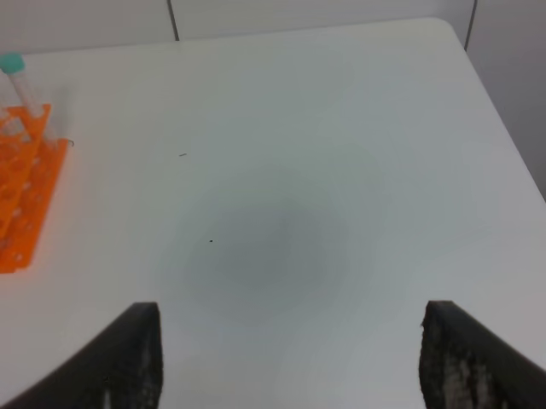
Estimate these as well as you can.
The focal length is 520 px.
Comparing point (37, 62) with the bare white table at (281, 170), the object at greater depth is point (37, 62).
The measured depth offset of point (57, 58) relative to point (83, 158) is 122 millimeters.
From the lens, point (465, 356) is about 113 millimeters away.
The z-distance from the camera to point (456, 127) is 552 millimeters.
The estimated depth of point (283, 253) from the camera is 455 millimeters.
